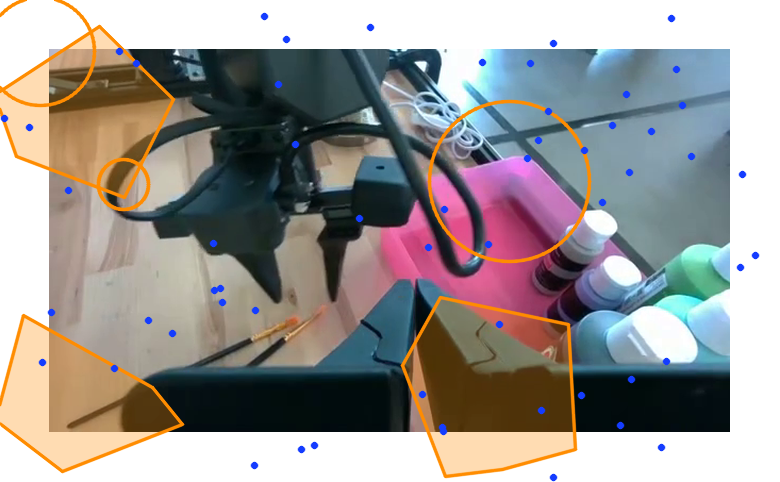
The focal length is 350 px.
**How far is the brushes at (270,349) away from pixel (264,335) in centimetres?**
Looks like 1.4 cm.

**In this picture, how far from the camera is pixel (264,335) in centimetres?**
Roughly 29.8 cm from the viewpoint.

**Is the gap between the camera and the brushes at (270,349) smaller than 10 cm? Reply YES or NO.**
NO.

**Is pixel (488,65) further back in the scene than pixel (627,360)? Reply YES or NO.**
YES.

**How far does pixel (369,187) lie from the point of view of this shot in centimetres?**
Estimated at 21.2 cm.

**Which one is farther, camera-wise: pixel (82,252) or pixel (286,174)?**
Pixel (82,252).

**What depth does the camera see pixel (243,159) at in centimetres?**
Its depth is about 20.5 cm.

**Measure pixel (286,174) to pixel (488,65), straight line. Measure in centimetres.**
I get 272.8 cm.

